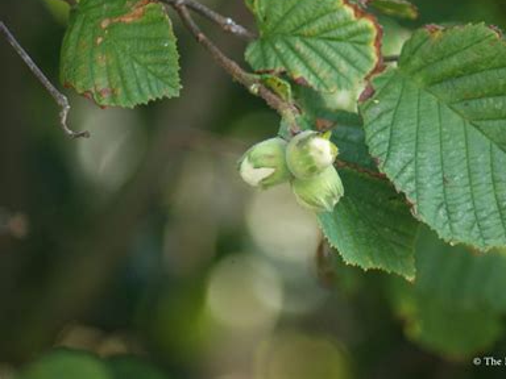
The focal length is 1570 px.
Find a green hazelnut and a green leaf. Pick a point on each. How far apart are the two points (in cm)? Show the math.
Green hazelnut: at (310, 154), depth ≈ 52.7 cm
Green leaf: at (485, 138), depth ≈ 57.9 cm
Gap in the image plane ≈ 6.5 cm
Depth gap = 57.9 - 52.7 = 5.2 cm
Total distance = √(gap in the image plane² + depth gap²) = √(6.5² + 5.2²) = 8.3 cm
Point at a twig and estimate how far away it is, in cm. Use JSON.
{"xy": [240, 73], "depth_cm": 55.6}
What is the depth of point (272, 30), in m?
0.591
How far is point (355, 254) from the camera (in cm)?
55.4
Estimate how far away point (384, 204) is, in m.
0.580
